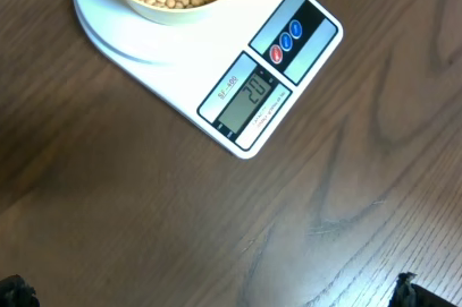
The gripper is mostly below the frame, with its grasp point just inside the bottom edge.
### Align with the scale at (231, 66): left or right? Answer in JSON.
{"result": "right"}

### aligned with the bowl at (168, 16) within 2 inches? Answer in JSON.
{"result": false}

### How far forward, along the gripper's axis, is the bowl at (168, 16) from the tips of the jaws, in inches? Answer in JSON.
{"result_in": 8.3}

